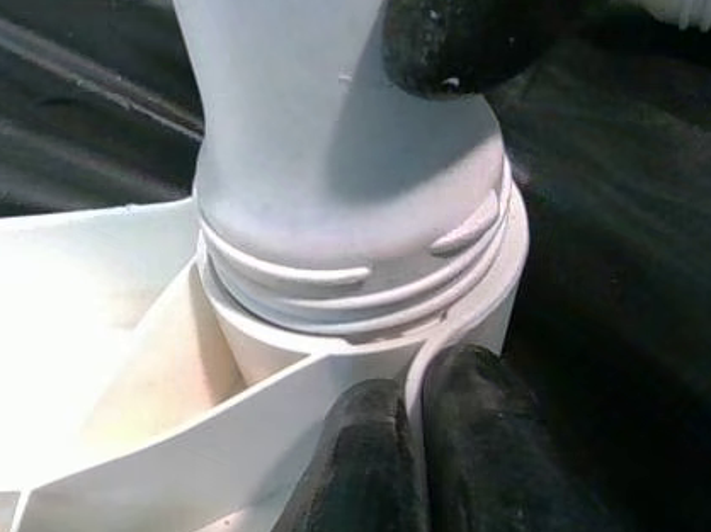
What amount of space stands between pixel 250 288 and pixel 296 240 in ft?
0.04

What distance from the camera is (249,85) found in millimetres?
79

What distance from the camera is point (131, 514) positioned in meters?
0.12

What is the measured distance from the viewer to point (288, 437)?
10.8cm

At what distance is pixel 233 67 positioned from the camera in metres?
0.08

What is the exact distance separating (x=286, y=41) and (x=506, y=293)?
0.153 feet

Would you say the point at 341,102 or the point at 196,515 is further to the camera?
the point at 196,515

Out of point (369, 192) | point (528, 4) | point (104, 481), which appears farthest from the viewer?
point (104, 481)

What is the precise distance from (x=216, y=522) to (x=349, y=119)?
8.9cm

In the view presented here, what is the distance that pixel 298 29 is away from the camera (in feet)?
0.24

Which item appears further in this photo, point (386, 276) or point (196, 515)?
point (196, 515)

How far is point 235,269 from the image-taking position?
0.311 feet

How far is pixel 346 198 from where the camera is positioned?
0.276ft

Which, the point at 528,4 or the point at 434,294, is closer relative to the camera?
the point at 528,4

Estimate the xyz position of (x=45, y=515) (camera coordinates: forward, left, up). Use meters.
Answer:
(0.117, 0.055, -0.044)

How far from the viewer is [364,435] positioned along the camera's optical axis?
0.07m

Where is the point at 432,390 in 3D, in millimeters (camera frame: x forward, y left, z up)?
(80, -9, -15)

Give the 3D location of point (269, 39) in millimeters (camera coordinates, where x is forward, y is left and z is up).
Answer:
(75, 9, 24)

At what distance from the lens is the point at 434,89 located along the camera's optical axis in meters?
0.07

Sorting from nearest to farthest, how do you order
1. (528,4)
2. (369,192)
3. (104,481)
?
(528,4), (369,192), (104,481)

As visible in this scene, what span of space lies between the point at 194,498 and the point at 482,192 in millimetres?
77
